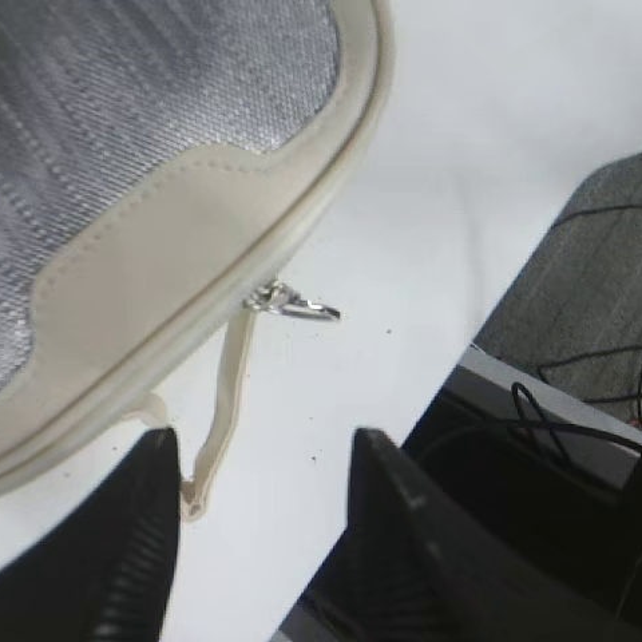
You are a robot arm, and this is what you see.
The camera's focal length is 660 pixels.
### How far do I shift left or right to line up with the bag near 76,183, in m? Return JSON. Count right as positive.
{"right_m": -0.040}

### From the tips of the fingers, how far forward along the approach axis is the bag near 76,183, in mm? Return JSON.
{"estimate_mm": 42}

